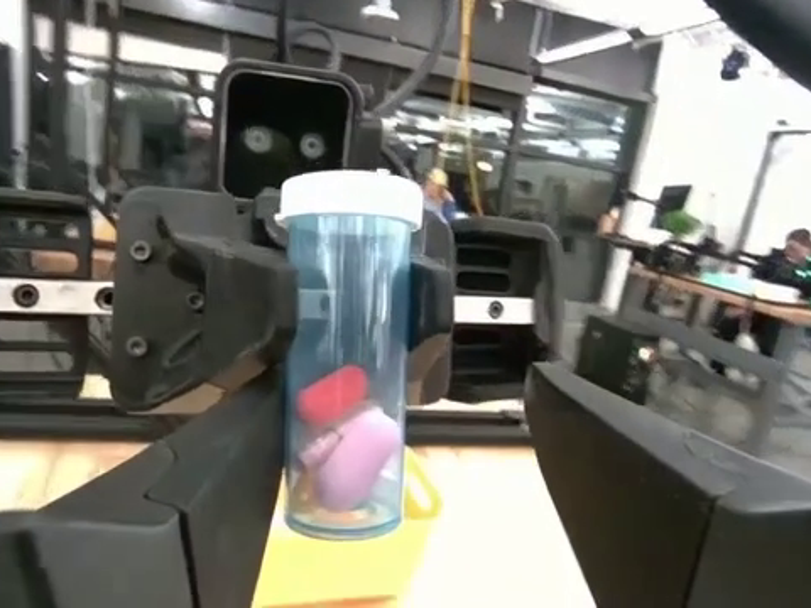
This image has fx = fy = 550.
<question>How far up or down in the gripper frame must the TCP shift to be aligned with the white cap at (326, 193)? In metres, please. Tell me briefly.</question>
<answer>About 0.040 m up.</answer>
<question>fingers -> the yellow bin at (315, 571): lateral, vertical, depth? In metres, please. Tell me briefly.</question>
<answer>0.049 m to the left, 0.269 m down and 0.209 m forward.</answer>
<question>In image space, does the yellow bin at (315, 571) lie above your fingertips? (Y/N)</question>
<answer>N.</answer>
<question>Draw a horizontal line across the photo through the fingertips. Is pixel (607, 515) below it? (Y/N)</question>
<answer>Y.</answer>
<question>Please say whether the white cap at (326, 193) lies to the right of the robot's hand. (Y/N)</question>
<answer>N.</answer>
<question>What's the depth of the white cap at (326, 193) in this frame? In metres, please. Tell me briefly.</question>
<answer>About 0.093 m from the camera.</answer>
